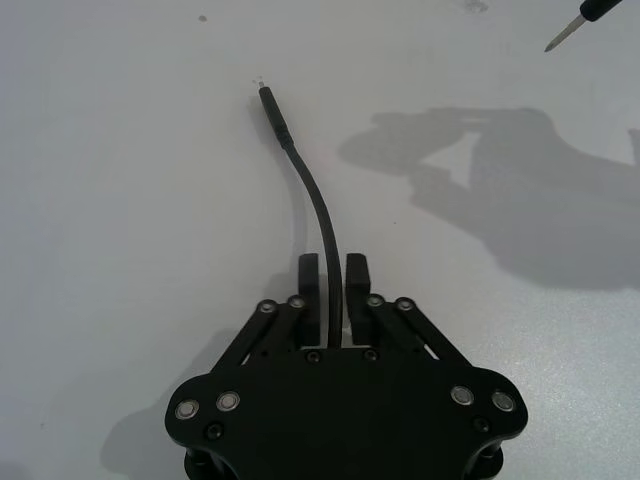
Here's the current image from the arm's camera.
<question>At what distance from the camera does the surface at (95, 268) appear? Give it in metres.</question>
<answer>The depth is 0.185 metres.</answer>
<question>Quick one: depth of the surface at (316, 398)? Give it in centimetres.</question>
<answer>Looks like 9.8 centimetres.</answer>
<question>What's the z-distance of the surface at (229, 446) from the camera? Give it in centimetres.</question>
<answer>About 8.7 centimetres from the camera.</answer>
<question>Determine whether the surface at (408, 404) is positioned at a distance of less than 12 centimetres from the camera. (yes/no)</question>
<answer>yes</answer>
